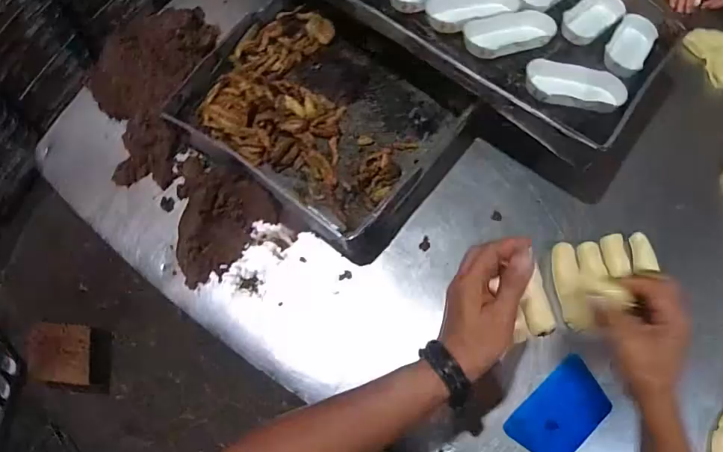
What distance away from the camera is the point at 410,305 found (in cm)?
54.0

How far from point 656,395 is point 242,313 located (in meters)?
0.46

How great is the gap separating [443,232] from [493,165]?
0.12 metres

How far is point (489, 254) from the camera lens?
378mm

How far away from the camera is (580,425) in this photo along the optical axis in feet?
1.53

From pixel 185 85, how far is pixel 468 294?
509mm

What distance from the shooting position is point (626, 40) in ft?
1.94

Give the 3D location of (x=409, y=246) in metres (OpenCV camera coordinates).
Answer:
(0.059, 0.026, 0.572)

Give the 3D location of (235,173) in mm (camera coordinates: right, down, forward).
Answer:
(-169, -70, 593)

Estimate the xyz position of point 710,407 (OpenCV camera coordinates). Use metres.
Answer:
(0.473, 0.252, 0.463)

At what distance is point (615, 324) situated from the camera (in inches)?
13.32

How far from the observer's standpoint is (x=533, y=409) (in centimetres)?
48.5

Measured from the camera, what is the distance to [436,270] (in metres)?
0.56

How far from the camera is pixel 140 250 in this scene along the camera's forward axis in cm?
58.5

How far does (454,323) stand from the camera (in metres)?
0.36
